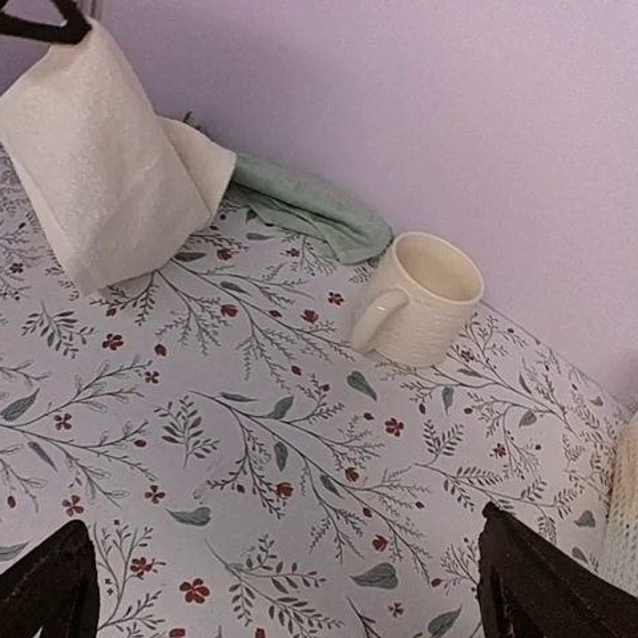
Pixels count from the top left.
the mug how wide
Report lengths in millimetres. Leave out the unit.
87
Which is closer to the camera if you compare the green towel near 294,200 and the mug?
mug
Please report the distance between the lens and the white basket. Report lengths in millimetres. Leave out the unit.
256
